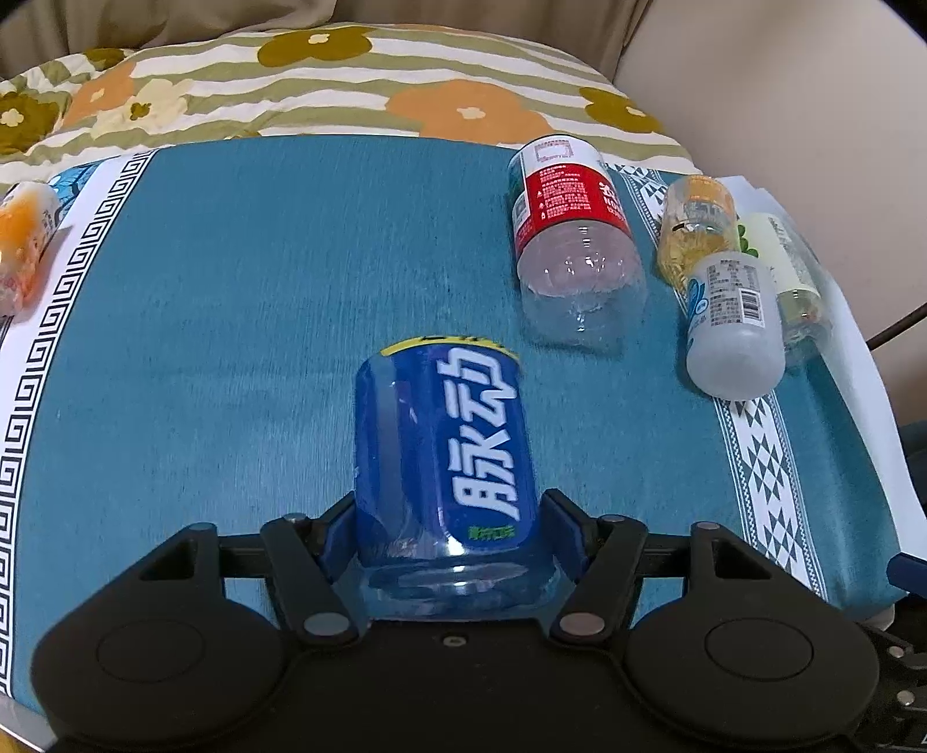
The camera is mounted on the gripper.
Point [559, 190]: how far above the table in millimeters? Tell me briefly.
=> Its height is 55 mm.
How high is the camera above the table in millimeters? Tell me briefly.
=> The camera is at 176 mm.
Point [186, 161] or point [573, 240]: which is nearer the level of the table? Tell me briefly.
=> Point [186, 161] is lower.
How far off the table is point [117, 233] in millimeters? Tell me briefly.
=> Its height is 0 mm.
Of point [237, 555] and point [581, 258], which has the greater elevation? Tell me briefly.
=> It's point [237, 555].
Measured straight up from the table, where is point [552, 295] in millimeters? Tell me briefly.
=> It's 26 mm up.
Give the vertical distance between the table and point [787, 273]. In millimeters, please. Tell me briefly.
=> It's 55 mm up.
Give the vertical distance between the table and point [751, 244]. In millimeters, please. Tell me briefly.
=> Its height is 41 mm.
